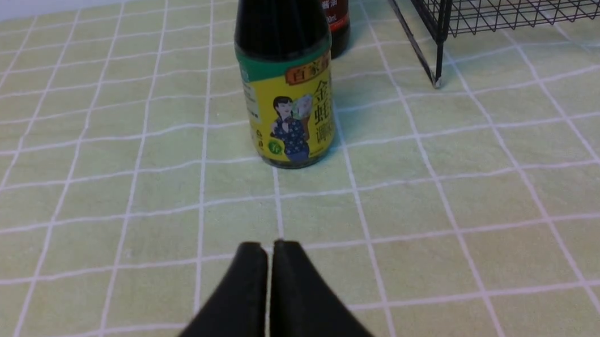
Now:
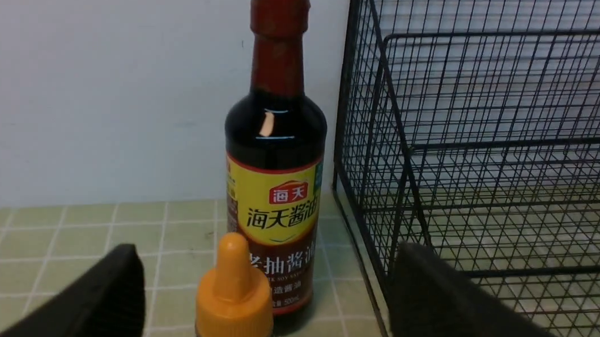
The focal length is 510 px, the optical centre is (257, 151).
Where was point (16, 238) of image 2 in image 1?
[87, 28]
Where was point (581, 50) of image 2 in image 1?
out of view
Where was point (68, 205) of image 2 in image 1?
[126, 3]
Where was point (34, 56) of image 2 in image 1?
out of view
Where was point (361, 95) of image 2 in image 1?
out of view
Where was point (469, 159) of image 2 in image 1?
out of view
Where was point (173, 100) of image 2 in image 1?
out of view
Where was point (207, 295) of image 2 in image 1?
out of view
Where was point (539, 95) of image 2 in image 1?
out of view
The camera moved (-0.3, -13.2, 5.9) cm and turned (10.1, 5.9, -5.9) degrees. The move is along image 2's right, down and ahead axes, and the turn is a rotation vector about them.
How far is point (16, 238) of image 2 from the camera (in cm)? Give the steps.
Same point in image 1: (87, 28)
Lens distortion: small
With the camera's turn undone = (87, 28) rotated by (-10.1, -5.9, 5.9) degrees = (42, 98)
Parallax in y = 98 − 238 = -140 px
Pixels from centre = 98 − 151 = -53 px
Depth = (focal length × move down − pixels from centre × move ahead) / parallax = (510 × (-13.2) − (-53) × 5.9) / (-140) = (-6732 − (-312.7)) / (-140) = -6419.3 / (-140) = 45.9 cm
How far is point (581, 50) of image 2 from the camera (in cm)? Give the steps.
Same point in image 1: out of view, so can't triangulate
Depth by eye ≈ 47.0 cm
